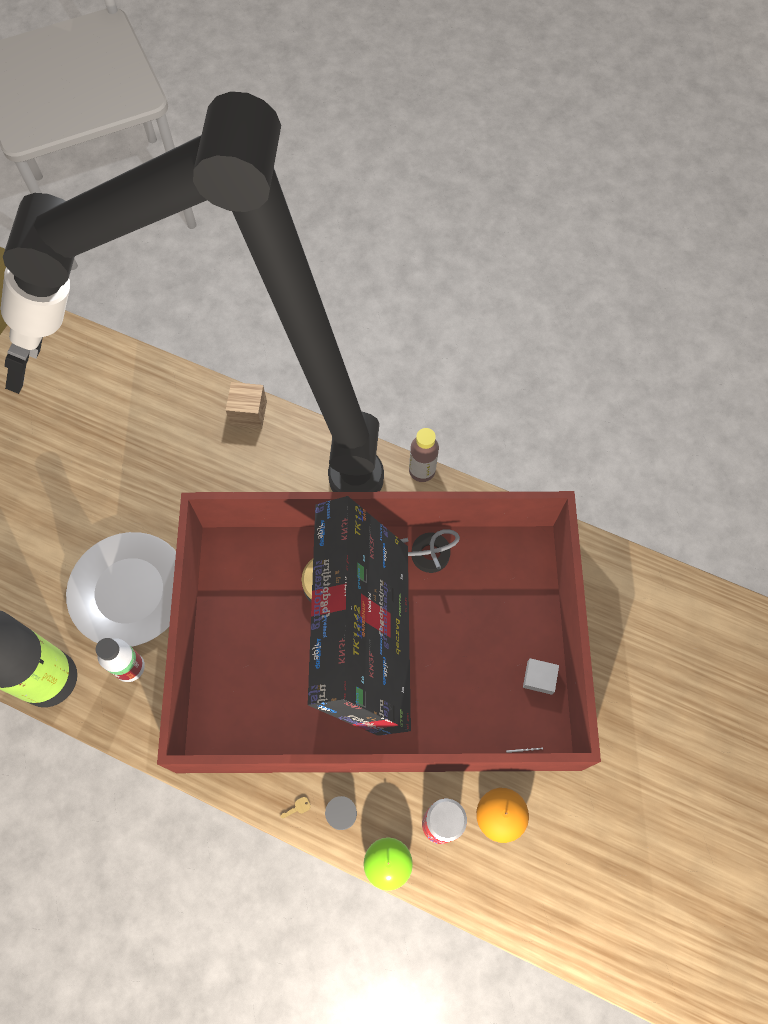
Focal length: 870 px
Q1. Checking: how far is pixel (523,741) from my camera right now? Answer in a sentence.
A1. Pixel (523,741) lies at roughly 1.30 m from the camera.

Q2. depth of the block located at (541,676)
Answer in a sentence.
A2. The depth of the block located at (541,676) is 1.31 m.

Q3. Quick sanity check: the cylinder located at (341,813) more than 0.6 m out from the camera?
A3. Yes.

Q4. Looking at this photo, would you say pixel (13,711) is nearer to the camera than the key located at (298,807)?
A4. No.

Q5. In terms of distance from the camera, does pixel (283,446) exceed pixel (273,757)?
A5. Yes.

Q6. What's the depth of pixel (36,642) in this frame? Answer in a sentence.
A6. The estimated depth of pixel (36,642) from the camera is 1.18 m.

